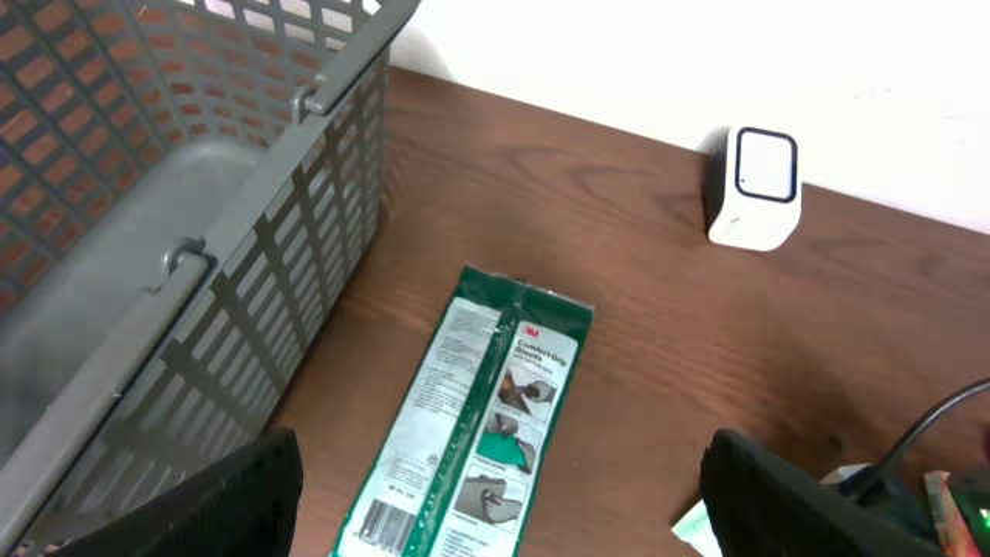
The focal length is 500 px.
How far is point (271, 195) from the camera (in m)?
0.221
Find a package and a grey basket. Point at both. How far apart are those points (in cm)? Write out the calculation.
Package: pixel (449, 489), depth: about 40.8 cm
Grey basket: pixel (194, 107), depth: about 49.3 cm
Difference in the image plane: about 43.0 cm
Depth difference = 49.3 - 40.8 = 8.5 cm
Distance = sqrt(difference in the image plane^2 + depth difference^2) = sqrt(43.0^2 + 8.5^2) = 43.8 cm
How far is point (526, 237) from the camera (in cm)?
55.9
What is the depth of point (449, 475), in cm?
41.3
